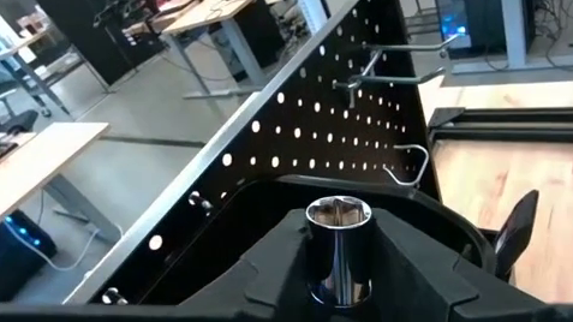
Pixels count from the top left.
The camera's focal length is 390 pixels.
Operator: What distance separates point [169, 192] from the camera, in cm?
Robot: The camera is 16.9 cm from point [169, 192].
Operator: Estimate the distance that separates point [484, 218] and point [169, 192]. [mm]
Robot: Around 545 mm, point to point.
